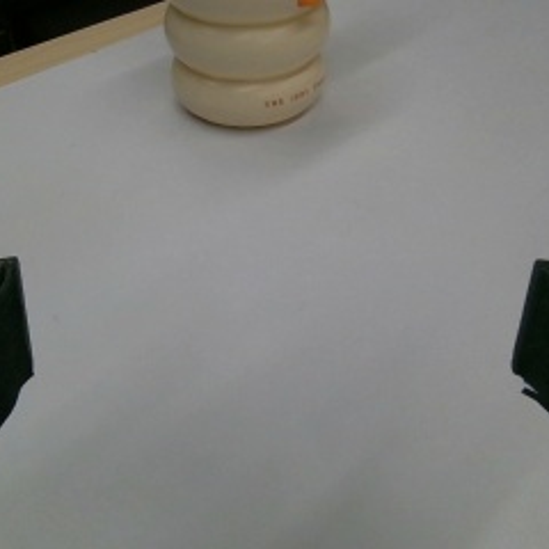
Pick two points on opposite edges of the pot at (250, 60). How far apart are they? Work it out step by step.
Actual size ≈ 9.5 cm
Edges: (172, 64), (323, 64)
Size in pixels = 323 - 172 = 151 px
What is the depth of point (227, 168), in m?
0.29
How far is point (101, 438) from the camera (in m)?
0.18
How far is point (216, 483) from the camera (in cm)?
17.3
